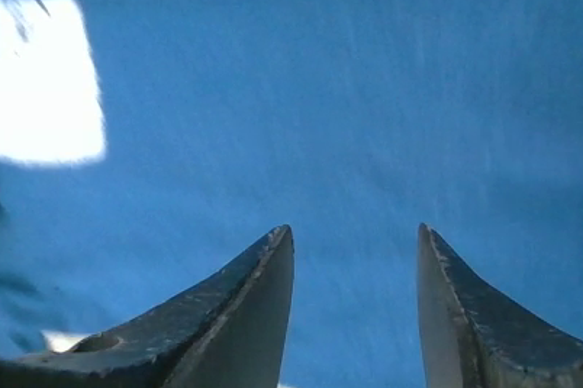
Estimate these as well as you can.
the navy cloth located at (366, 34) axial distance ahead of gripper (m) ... 0.092
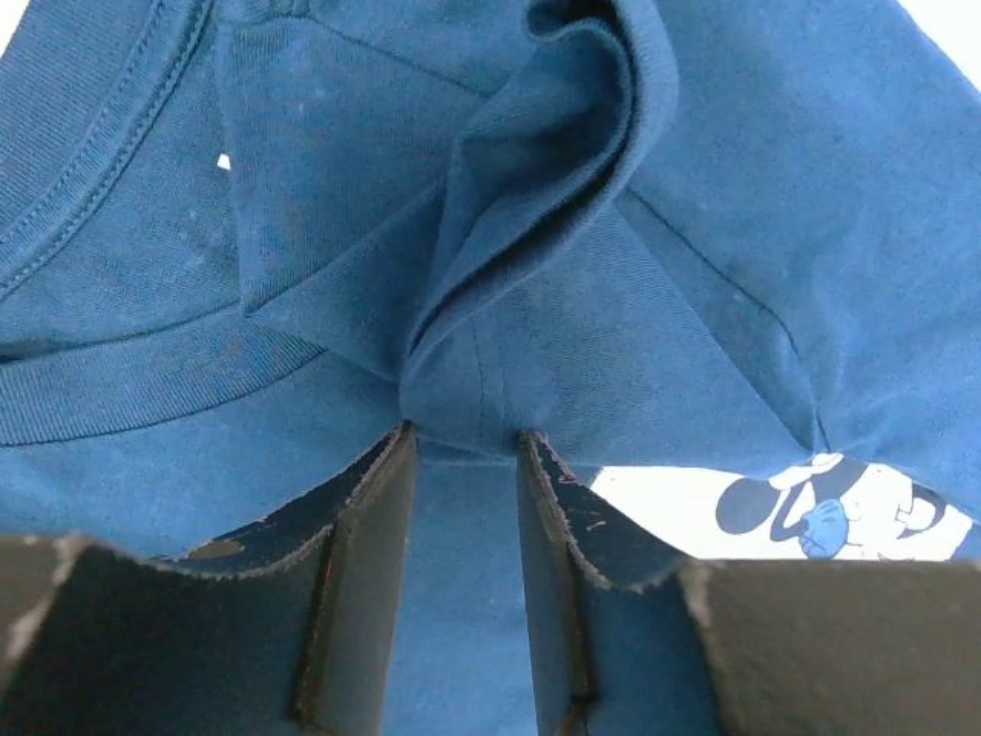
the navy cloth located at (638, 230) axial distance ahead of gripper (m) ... 0.044
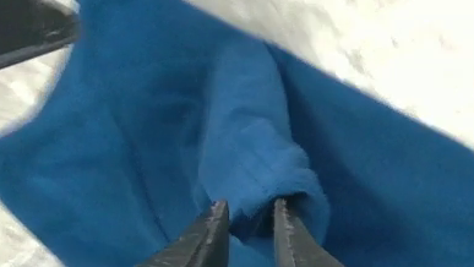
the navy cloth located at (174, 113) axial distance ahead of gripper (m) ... 0.127
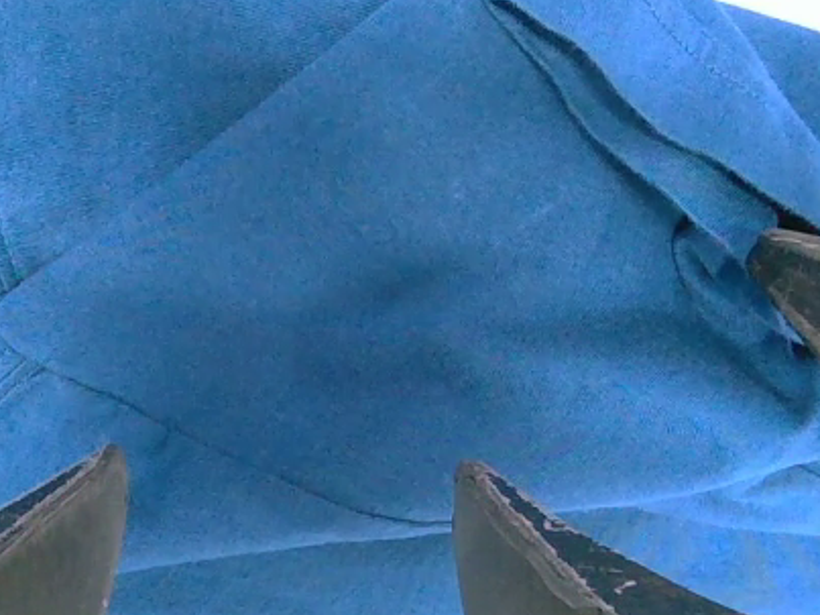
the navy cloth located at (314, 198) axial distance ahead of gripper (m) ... 0.060
